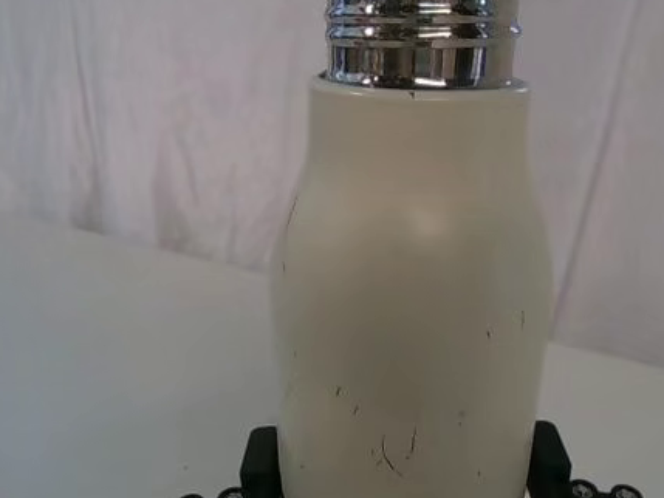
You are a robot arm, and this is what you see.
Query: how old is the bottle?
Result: i can't tell how old it is from a photo.
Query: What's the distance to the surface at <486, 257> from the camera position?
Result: 11.5 centimeters
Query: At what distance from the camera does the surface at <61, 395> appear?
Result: 37.8 centimeters
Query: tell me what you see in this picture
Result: a scuffed cream-colored bottle with a shiny metal neck sits between two black gripper fingers, with a white surface and pale fabric behind it.
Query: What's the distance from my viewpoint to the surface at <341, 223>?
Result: 11.7 centimeters
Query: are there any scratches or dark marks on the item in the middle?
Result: yes, there are several small dark scratches on its surface.
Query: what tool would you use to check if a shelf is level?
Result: a spirit level
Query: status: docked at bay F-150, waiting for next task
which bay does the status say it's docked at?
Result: bay F-150
